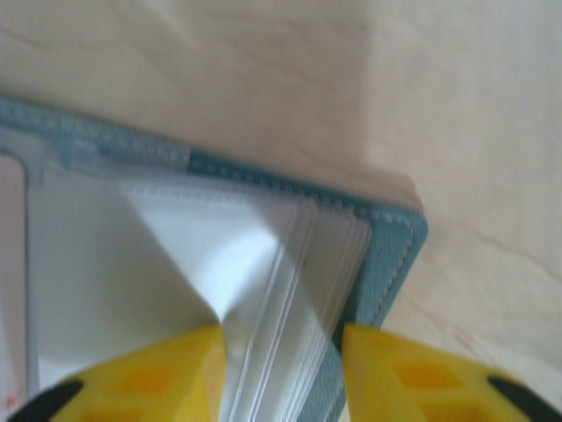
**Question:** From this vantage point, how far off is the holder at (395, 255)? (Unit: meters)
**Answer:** Looks like 0.086 metres.

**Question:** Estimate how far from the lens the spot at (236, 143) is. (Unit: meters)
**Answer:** Looks like 0.078 metres.

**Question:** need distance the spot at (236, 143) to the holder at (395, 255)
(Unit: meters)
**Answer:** Approximately 0.047 metres.

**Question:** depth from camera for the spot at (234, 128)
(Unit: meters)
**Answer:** The camera is 0.076 metres from the spot at (234, 128).

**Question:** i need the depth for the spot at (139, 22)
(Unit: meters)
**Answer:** Its depth is about 0.069 metres.

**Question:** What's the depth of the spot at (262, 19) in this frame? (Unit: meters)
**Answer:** Looks like 0.068 metres.

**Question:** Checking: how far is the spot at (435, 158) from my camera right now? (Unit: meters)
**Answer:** 0.077 metres or so.

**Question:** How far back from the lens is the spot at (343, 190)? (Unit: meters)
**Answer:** I'd say 0.081 metres.

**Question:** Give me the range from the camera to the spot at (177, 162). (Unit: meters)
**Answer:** The camera is 0.078 metres from the spot at (177, 162).

